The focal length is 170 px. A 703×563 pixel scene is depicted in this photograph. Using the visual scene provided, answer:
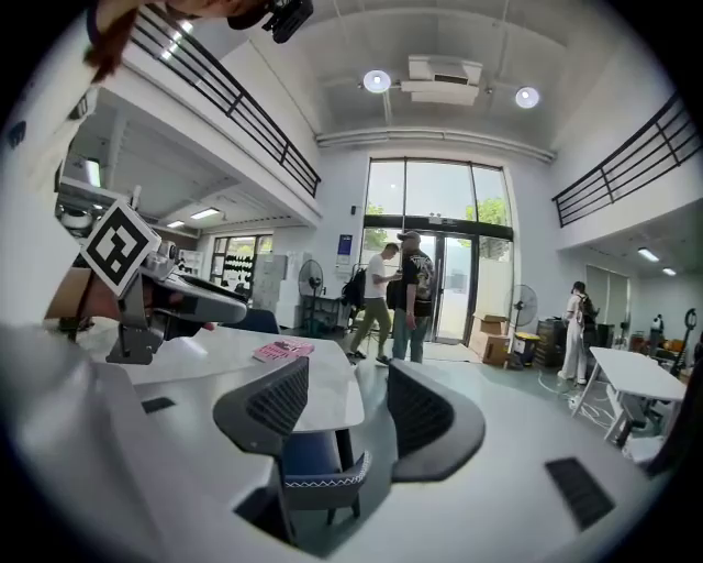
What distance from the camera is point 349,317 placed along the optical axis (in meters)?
3.61

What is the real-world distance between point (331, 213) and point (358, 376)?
3.70 metres

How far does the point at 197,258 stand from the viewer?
17.276ft

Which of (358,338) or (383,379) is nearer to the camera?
(383,379)

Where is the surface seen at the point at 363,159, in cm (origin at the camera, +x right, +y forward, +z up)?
(31.2, 400.3, 324.0)

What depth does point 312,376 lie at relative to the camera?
60.1 centimetres

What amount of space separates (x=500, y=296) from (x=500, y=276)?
458 millimetres

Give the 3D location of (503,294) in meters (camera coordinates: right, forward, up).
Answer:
(3.507, 3.036, -0.375)

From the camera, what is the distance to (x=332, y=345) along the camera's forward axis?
0.97 m

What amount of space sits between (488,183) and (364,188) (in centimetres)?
336.2

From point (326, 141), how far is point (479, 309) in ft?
19.48

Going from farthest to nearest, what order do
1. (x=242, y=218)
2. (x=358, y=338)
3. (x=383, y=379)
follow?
(x=242, y=218) > (x=358, y=338) > (x=383, y=379)

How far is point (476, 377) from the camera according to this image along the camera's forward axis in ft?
6.16

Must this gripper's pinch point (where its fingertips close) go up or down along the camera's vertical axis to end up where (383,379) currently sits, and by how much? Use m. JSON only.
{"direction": "down", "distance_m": 1.213}

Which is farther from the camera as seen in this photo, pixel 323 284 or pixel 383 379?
pixel 323 284

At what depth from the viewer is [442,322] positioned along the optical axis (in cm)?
347.1

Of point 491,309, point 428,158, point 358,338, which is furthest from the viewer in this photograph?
point 428,158

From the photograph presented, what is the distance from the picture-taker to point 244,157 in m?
1.82

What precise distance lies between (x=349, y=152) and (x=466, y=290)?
15.755 feet

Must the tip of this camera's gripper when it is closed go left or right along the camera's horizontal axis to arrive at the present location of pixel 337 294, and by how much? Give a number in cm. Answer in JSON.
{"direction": "left", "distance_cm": 32.1}

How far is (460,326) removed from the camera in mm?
3331

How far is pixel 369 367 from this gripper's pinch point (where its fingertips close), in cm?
238.7

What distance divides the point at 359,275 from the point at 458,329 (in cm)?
259.9

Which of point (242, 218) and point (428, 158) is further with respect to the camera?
point (242, 218)

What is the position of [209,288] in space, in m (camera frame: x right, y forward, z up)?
(-0.208, 0.199, -0.016)

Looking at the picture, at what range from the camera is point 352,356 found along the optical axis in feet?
8.10

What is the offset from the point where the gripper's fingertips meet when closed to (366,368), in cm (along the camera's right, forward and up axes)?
(20.8, 200.1, -119.6)
